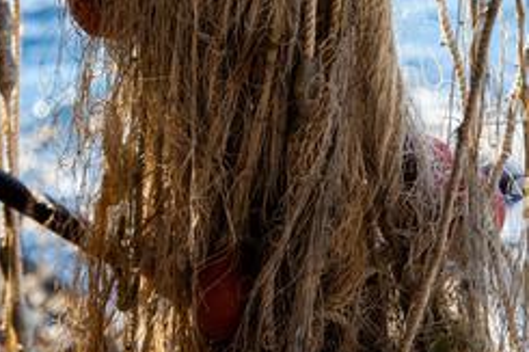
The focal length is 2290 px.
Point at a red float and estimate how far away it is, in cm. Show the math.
Position in the image: (221, 296)
Edges: (216, 340), (227, 253)
Size in pixels = √((227 − 216)² + (340 − 253)²) = 88 px
True size ≈ 8.7 cm
Distance = focal length × true size ÷ size in pixels = 2290 × 8.7 ÷ 88 = 226.4 cm
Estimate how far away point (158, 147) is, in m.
2.350
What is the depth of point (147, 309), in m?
2.379
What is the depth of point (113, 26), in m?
2.351
